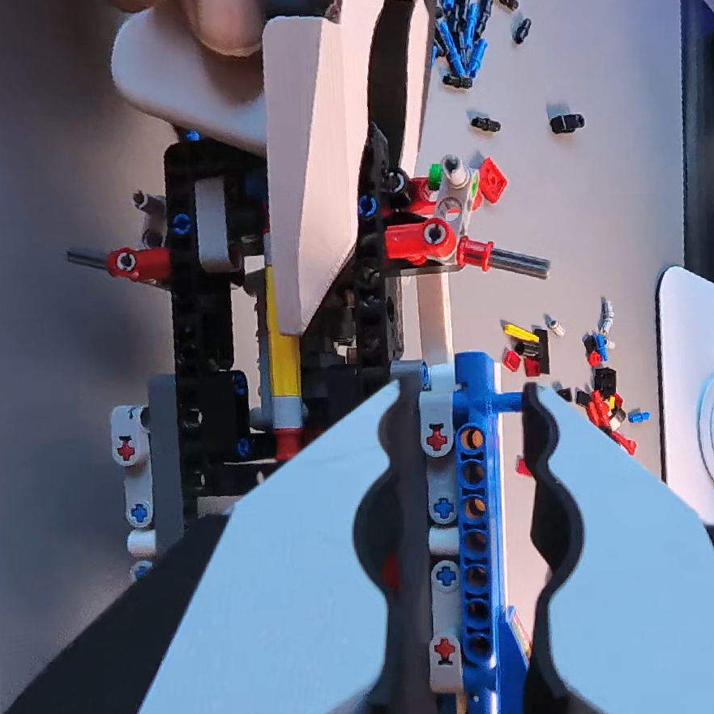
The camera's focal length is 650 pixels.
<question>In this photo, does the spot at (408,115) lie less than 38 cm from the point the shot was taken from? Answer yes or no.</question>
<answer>Yes.</answer>
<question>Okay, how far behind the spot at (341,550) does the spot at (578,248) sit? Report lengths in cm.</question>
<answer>Approximately 29.1 cm.</answer>
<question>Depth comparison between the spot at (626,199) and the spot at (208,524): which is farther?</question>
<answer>The spot at (626,199).</answer>
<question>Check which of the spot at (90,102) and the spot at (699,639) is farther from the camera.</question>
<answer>The spot at (90,102).</answer>
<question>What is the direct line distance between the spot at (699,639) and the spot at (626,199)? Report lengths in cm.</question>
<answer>Approximately 39.9 cm.</answer>
